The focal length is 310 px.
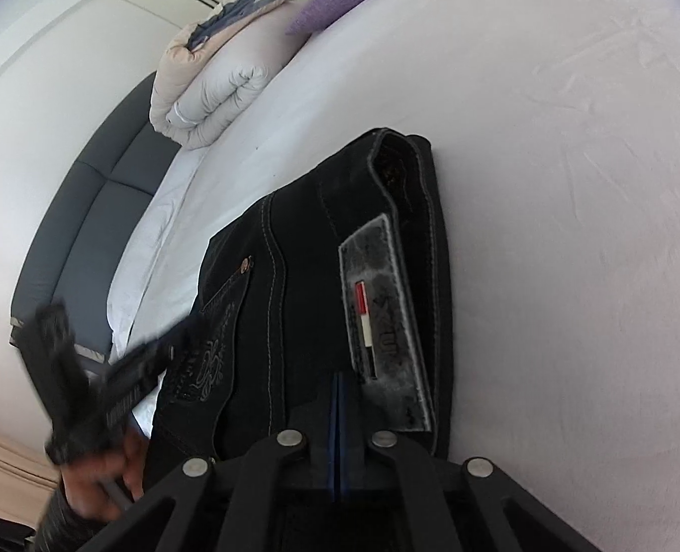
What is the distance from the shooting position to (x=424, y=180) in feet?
0.464

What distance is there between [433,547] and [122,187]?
1.784 meters

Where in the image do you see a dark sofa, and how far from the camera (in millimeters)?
[89, 231], 1148 millimeters

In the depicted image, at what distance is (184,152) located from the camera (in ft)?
4.334

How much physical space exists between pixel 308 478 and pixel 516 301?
0.092 metres

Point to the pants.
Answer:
(300, 302)

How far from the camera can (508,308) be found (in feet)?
0.339

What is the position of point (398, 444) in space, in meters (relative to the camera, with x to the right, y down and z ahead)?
(0.016, 0.045, 0.074)

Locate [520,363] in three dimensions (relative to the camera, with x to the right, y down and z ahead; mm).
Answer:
(63, 29, 91)

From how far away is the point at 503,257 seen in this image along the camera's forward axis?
11.3 cm

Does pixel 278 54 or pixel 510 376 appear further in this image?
pixel 278 54

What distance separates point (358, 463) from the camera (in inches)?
2.69

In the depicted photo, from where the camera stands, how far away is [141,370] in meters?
0.212

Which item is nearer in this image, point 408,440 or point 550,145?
point 408,440

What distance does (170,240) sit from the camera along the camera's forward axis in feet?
2.758

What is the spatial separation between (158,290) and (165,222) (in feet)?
1.719

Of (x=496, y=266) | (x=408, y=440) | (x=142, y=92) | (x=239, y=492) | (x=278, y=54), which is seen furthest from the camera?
(x=142, y=92)

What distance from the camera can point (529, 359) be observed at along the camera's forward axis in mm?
89

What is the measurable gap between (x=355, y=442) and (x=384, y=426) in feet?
0.098
